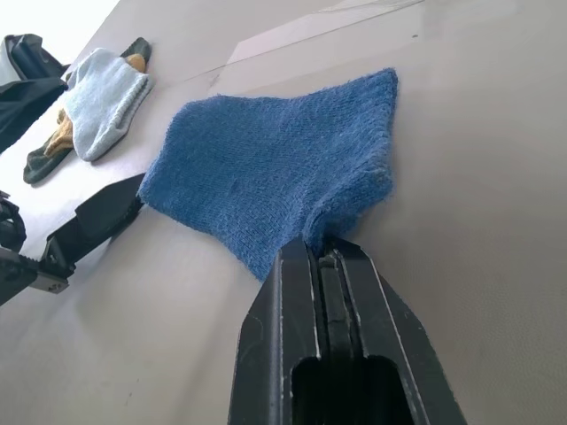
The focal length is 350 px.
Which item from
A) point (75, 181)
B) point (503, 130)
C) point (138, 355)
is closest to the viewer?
point (503, 130)

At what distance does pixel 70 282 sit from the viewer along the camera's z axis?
21.4cm

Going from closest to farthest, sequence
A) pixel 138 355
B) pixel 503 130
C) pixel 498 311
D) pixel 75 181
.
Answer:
pixel 498 311, pixel 503 130, pixel 138 355, pixel 75 181

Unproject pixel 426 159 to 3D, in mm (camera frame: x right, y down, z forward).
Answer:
(50, -18, 116)

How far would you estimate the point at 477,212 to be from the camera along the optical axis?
0.325 ft

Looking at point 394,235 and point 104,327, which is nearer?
point 394,235

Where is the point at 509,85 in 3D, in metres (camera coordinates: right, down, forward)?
(0.078, -0.043, 0.116)

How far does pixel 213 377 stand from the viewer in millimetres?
121

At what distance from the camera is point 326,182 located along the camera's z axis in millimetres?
114

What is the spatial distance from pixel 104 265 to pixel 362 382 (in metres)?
0.185

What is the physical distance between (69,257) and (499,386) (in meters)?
0.210

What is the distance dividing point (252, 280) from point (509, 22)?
0.454ft

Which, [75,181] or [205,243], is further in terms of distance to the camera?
[75,181]

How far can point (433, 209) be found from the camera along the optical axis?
105mm

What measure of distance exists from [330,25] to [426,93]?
3.85 inches

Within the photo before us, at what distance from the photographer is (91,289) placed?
19.6 centimetres

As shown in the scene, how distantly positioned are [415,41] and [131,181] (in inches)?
6.71

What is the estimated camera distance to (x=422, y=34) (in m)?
0.154

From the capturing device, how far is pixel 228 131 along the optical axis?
162 mm

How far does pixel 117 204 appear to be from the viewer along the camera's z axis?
20.4 cm

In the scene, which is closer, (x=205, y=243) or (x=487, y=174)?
(x=487, y=174)

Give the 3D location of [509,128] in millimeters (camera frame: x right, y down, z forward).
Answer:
(72, -26, 107)
